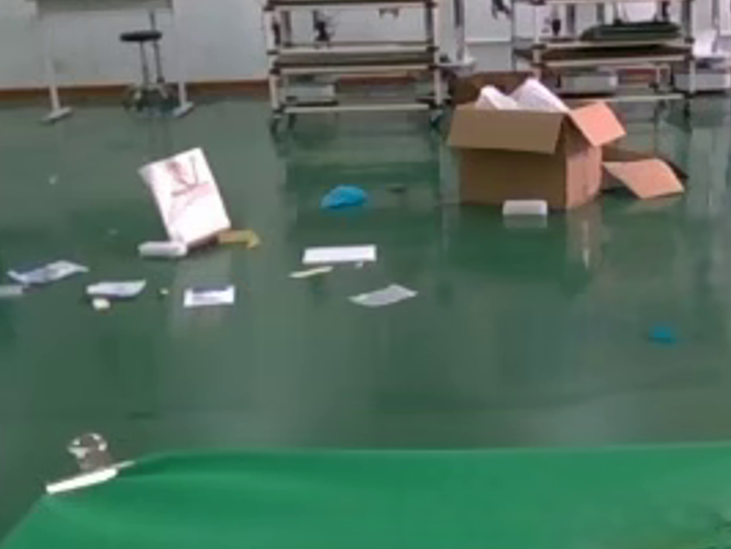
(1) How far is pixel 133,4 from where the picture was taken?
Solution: Approx. 608.4 cm
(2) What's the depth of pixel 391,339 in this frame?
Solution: Approx. 297.8 cm
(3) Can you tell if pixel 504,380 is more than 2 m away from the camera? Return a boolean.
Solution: True
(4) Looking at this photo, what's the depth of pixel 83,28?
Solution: Approx. 618.3 cm
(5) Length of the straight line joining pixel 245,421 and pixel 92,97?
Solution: Approx. 417.5 cm
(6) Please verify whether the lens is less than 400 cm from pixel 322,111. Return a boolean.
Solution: False
